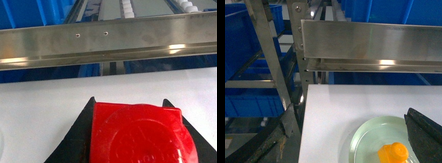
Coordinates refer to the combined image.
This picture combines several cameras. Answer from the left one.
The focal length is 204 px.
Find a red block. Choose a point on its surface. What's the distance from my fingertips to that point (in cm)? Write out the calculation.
Where the fingertips would meet: pixel (128, 104), depth: about 10.1 cm
Red block: pixel (138, 141), depth: about 6.3 cm
Forward = object depth - fingertip depth = 6.3 - 10.1 = -3.8 cm
Right of the fingertips: about 0.0 cm
Down from the fingertips: about 0.3 cm
Total distance = sqrt(forward^2 + right^2 + down^2) = sqrt((-3.8)^2 + 0.0^2 + 0.3^2) = 3.8 cm
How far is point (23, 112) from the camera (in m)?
0.461
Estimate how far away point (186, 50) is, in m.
0.431
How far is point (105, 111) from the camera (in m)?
0.077
